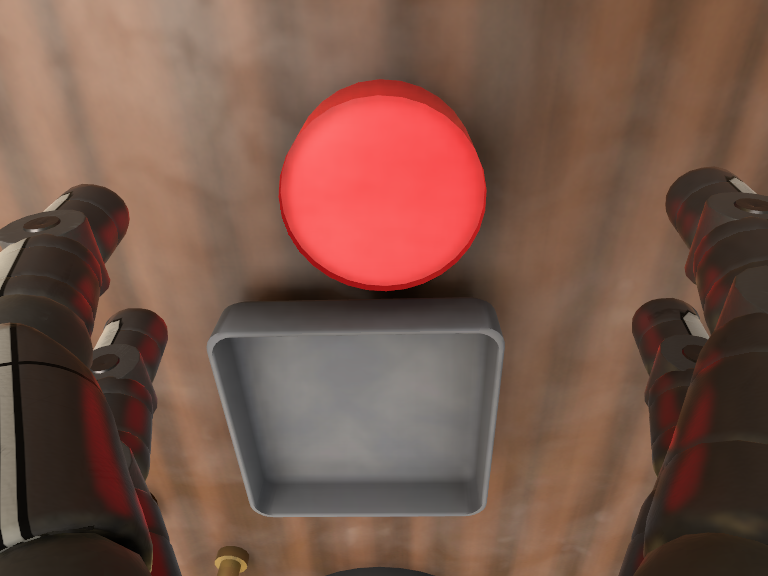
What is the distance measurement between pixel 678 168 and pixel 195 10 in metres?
0.190

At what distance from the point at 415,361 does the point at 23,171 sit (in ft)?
0.600

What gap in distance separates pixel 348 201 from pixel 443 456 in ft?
0.506

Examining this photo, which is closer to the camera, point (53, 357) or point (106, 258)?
point (53, 357)

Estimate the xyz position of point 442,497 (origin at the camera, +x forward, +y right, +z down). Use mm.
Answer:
(268, 31, 110)

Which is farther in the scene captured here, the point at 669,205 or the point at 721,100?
the point at 721,100

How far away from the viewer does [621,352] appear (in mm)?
252

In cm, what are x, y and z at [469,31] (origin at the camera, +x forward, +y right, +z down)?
(17.8, 3.0, -8.9)

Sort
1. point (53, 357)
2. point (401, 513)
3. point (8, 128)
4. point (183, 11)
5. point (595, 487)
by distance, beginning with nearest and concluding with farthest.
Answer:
point (53, 357) < point (183, 11) < point (8, 128) < point (401, 513) < point (595, 487)

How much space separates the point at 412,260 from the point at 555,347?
0.098 metres

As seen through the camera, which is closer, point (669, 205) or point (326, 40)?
point (669, 205)

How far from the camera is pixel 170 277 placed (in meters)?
0.234

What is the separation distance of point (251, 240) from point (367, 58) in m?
0.090

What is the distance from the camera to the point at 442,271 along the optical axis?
199 millimetres

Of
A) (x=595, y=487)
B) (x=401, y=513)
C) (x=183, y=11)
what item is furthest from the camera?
(x=595, y=487)

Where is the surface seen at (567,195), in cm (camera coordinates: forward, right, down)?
(20.9, 7.5, -3.8)

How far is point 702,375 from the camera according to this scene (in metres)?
0.066

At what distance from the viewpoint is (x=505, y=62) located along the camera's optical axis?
183 millimetres

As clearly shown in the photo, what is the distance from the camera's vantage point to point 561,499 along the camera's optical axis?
0.314 m

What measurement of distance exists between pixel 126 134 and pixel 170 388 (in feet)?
0.440

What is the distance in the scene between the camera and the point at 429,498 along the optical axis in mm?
268

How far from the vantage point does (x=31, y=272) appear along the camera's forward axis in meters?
0.086

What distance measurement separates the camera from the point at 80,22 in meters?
0.179
